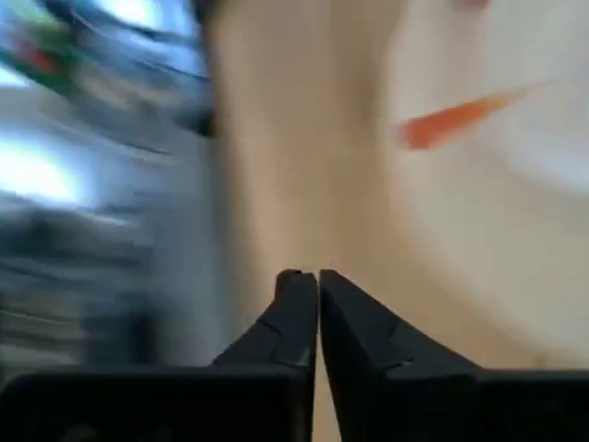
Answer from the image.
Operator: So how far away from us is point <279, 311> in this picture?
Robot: 8.0 cm.
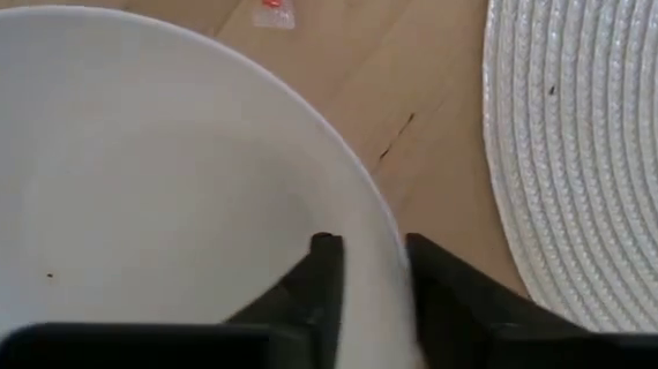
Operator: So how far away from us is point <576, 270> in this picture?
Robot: 15.0 cm.
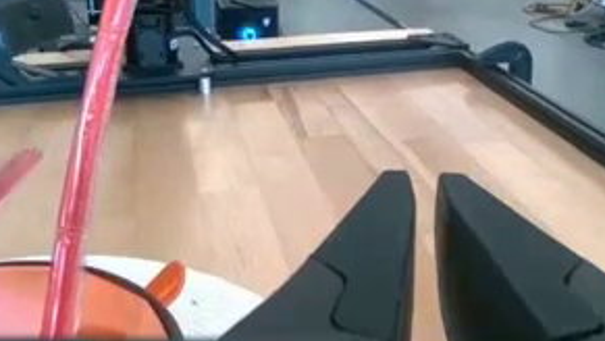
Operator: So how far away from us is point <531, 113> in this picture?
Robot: 67.5 cm.
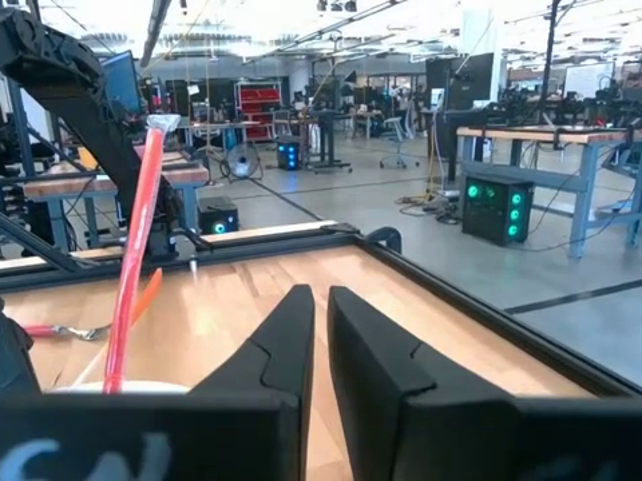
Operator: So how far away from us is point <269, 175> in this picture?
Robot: 513.2 cm.
